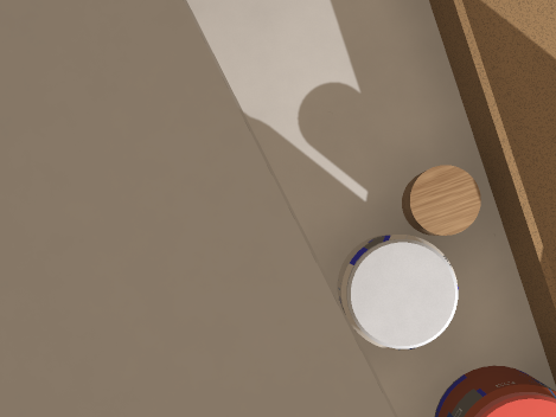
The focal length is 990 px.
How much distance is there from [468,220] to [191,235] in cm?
78.6

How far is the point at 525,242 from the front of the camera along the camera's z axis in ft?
2.120

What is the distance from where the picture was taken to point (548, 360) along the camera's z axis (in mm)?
694

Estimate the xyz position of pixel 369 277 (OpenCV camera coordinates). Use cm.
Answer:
(5.6, 4.3, 60.7)

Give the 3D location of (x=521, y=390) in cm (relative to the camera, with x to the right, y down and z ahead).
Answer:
(14.8, 11.1, 60.2)

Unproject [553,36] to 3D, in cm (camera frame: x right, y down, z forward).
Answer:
(19.2, -12.1, 70.0)

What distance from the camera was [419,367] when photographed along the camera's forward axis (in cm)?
69.9

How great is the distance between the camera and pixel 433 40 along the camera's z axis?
705mm

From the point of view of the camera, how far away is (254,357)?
138.7 centimetres

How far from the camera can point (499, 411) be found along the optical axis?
1.920 ft

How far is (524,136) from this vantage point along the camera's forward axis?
699 millimetres

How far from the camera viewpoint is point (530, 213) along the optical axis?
2.053ft

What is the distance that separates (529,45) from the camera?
0.701 metres
